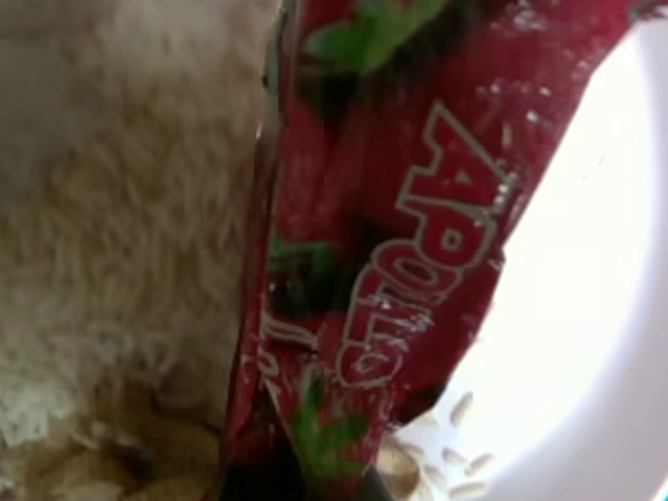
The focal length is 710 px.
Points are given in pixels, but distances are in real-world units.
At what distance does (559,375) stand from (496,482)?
0.03 meters

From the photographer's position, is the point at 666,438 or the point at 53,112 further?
the point at 666,438

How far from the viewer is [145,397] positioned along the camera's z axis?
0.11 meters

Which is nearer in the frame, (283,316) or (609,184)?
(283,316)

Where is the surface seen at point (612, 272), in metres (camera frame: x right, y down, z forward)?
(0.047, 0.004, 0.122)

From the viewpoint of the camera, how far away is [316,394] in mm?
78

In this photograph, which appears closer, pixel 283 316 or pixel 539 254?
pixel 283 316

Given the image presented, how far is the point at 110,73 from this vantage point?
0.330 feet

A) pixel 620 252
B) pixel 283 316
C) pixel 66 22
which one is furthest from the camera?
pixel 620 252

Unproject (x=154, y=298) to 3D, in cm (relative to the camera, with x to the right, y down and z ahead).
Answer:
(-2.8, 0.7, 10.9)

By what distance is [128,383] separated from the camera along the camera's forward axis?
0.368 ft

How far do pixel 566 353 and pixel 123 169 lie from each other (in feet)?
0.27

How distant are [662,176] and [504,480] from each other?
0.213 ft

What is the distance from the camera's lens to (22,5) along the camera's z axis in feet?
0.31

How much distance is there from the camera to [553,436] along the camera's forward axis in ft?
0.44

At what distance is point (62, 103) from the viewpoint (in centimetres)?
10.0

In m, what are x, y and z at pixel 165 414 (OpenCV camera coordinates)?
(-0.027, 0.026, 0.114)

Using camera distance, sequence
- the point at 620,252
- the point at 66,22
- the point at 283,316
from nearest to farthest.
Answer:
the point at 283,316 → the point at 66,22 → the point at 620,252

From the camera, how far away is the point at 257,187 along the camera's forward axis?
0.10m

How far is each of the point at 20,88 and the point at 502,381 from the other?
0.308 feet

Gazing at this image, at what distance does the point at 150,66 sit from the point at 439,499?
97 mm

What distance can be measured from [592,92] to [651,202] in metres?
0.02

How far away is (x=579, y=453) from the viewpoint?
13.2 centimetres
